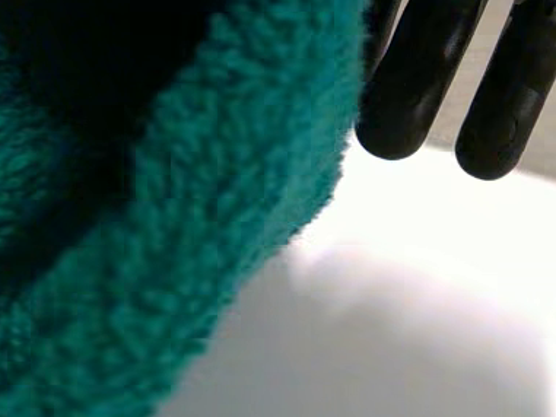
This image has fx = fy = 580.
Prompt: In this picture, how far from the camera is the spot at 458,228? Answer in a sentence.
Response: As far as I can tell, the spot at 458,228 is 30.2 cm from the camera.

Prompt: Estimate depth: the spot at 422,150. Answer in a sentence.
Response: The depth at the spot at 422,150 is 45.6 cm.

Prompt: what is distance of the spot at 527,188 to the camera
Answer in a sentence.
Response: Relative to the camera, the spot at 527,188 sits at a depth of 41.6 cm.

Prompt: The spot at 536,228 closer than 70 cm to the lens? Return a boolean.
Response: True

